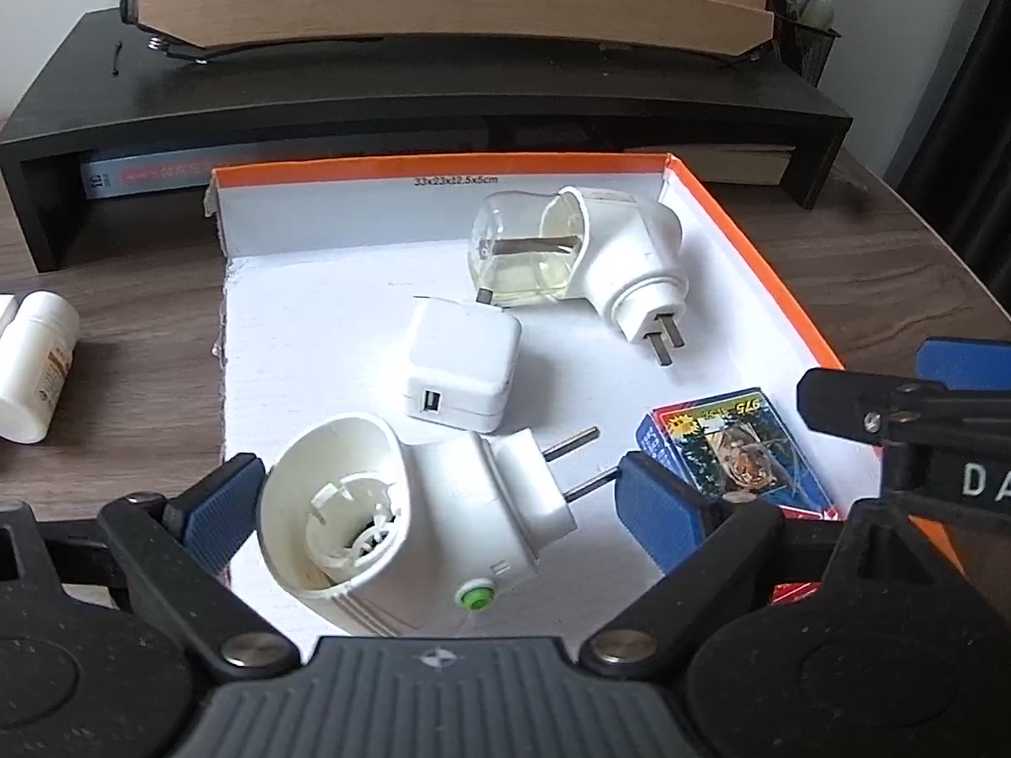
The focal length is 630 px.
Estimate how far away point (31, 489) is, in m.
0.19
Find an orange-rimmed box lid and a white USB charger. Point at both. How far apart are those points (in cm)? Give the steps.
Orange-rimmed box lid: at (773, 284), depth ≈ 23.6 cm
White USB charger: at (458, 372), depth ≈ 21.3 cm
Gap across the image ≈ 13.7 cm
Depth gap = 23.6 - 21.3 = 2.3 cm
Total distance = √(gap across the image² + depth gap²) = √(13.7² + 2.3²) = 13.9 cm
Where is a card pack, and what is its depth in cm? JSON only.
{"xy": [739, 452], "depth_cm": 20.7}
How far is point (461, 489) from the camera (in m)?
0.13
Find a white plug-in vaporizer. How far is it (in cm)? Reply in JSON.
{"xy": [412, 519], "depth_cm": 11.7}
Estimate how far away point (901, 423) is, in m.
0.10
